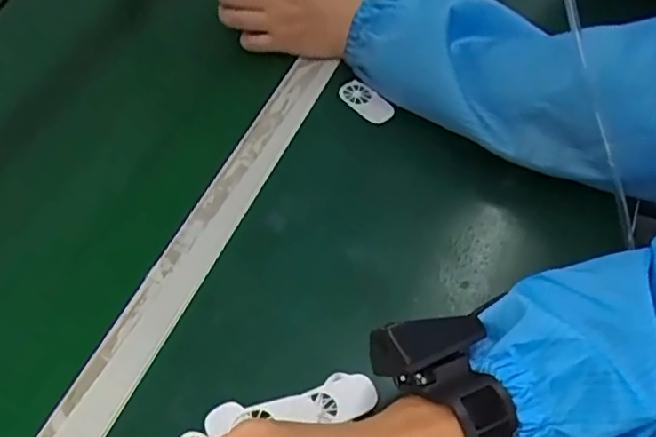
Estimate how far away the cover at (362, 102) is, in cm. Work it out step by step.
Opposite edges: (343, 84), (388, 120)
Actual size ≈ 5.3 cm
Apparent size = √((388 − 343)² + (120 − 84)²) = 58 px
Focal length ≈ 600 px
Depth = focal length × actual size / apparent size = 600 × 5.3 / 58 = 54.8 cm
